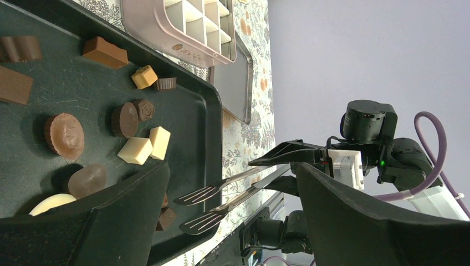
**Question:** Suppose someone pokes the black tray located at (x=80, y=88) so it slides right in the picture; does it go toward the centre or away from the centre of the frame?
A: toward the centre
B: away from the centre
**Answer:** A

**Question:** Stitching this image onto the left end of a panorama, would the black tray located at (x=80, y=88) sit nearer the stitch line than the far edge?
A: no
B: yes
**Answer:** A

